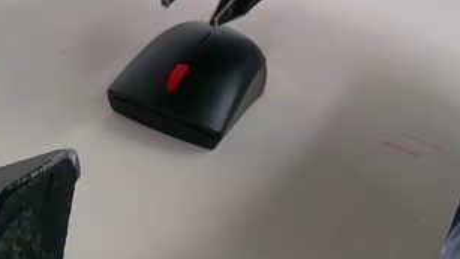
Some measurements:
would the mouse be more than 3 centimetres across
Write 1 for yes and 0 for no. 1
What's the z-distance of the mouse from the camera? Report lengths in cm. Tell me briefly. Relative to the camera, the mouse sits at a depth of 27 centimetres.
